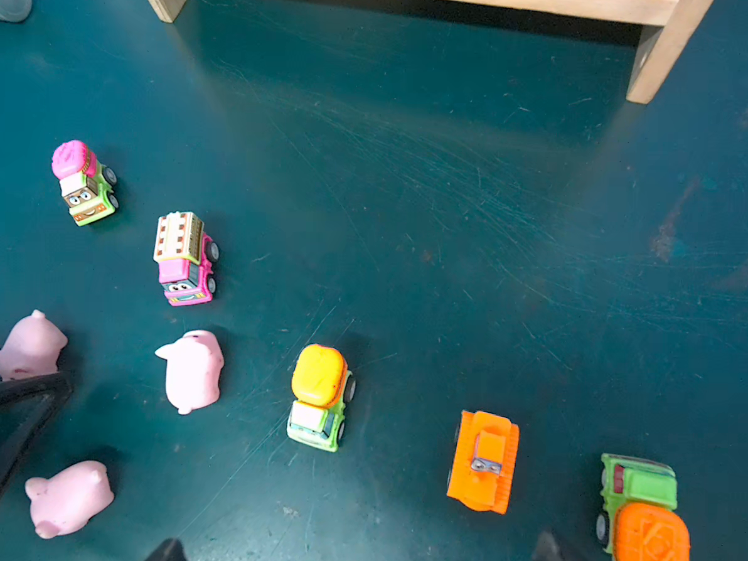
To slide the orange-green vehicle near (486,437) toward the pink pig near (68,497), which way do I push it, left or right, from the camera's view?
left

Which way, left or right in the image, would the orange-green vehicle be shoved if the pink pig were pushed straight into it?
right

